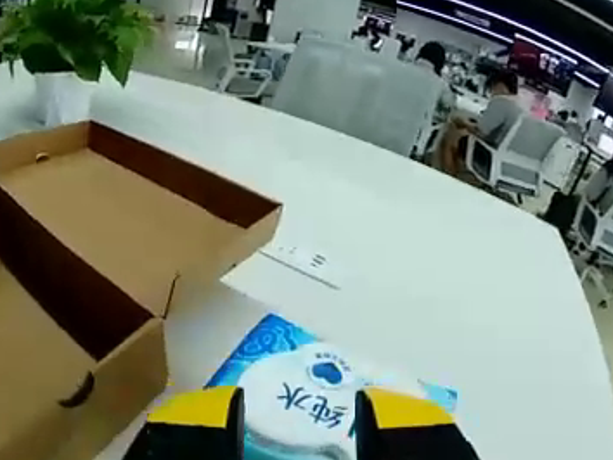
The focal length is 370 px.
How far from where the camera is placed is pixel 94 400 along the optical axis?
6.87 inches

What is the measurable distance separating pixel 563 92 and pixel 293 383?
340.5 centimetres

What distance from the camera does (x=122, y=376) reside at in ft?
0.65

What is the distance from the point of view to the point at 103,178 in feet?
1.18

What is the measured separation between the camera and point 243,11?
4.93m

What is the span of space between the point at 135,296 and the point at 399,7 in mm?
6092

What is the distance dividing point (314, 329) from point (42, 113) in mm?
757

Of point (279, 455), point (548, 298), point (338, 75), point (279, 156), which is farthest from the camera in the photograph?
point (338, 75)

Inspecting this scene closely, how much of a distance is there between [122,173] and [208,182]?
0.383ft

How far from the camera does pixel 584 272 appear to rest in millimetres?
2200

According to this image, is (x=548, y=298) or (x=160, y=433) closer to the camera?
(x=160, y=433)

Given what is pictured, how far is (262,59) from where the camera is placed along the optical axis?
3.39 metres

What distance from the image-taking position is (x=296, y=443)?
5.64 inches

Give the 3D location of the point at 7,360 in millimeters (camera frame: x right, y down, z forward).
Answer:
(-261, 117, 225)

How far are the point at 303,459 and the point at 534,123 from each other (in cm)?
247.2

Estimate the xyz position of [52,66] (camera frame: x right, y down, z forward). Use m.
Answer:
(-0.514, -0.336, 0.556)

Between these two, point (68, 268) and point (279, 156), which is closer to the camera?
point (68, 268)

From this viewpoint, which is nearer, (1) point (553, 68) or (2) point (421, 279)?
(2) point (421, 279)

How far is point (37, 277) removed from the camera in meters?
0.30

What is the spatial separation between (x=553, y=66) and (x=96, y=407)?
349.4cm

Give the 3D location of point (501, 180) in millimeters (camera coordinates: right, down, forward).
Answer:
(1331, -331, 2224)

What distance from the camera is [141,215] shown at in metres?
0.32

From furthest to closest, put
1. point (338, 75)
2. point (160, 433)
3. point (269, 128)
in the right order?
point (338, 75), point (269, 128), point (160, 433)
